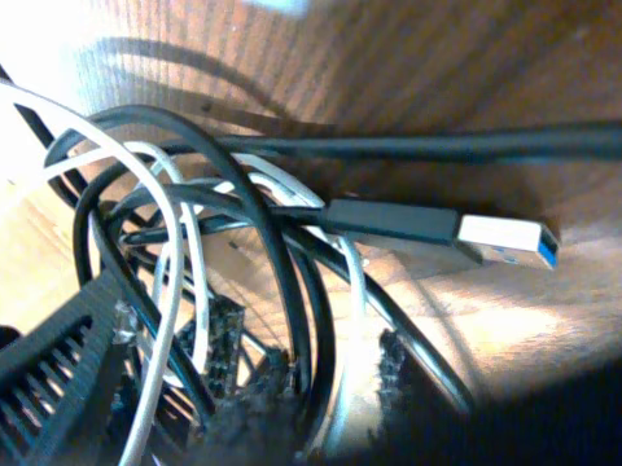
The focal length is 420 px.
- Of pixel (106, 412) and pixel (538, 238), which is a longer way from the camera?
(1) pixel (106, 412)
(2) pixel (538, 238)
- (1)
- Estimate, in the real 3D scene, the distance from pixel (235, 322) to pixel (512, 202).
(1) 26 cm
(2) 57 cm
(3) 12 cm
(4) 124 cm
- (3)
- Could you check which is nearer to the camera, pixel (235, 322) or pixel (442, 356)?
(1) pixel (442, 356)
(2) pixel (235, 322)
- (1)
